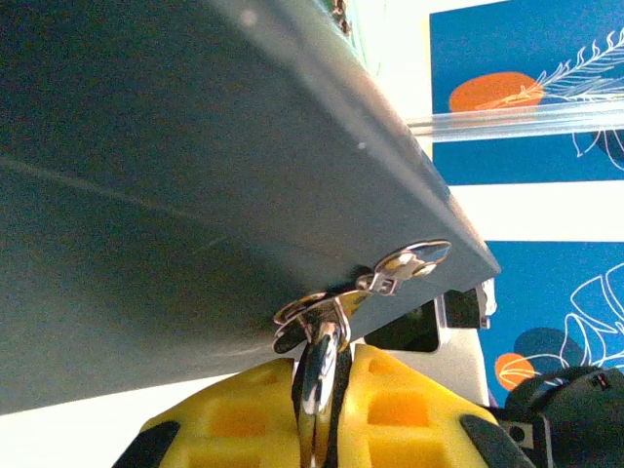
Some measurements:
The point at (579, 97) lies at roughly 68cm from the camera.
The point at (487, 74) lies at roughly 64cm from the camera.
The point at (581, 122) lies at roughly 70cm from the camera.
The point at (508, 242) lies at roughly 69cm from the camera.
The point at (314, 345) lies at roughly 7cm from the camera.
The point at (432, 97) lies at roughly 72cm from the camera.
